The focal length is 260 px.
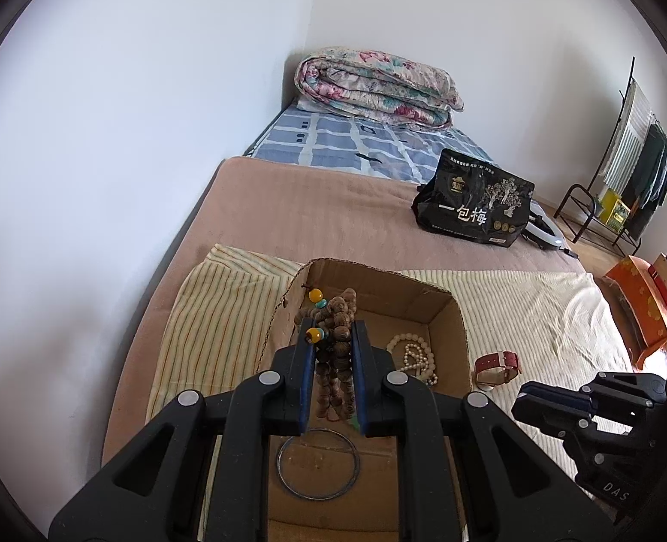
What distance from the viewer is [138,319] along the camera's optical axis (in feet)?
0.868

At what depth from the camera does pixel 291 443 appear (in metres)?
0.192

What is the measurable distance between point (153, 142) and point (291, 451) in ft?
1.177

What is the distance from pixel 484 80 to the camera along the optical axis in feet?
3.705

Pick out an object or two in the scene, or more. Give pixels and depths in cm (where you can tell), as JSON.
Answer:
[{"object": "folded floral quilt", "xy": [373, 88], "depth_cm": 89.7}, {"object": "open cardboard box", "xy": [453, 320], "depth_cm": 25.5}, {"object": "brown wooden bead necklace", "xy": [337, 358]}, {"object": "ring light", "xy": [545, 230]}, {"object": "clothes rack", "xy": [631, 161]}]

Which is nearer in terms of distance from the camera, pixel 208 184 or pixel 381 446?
pixel 381 446

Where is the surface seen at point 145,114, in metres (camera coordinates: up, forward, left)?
(0.170, 0.199, 0.209)

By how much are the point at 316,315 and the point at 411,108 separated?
116.0 centimetres

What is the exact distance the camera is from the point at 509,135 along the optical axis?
137.8 cm

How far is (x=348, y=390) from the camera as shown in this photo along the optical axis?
0.111 m

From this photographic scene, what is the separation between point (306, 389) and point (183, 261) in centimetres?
30.0

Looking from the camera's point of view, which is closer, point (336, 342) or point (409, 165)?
point (336, 342)

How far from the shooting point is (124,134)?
177 mm

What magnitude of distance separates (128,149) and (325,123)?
807 mm

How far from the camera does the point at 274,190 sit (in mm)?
451

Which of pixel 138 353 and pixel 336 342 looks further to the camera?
pixel 138 353

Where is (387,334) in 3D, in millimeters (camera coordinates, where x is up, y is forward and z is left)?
(-70, 286, -60)

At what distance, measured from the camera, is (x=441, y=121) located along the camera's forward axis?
0.991 meters
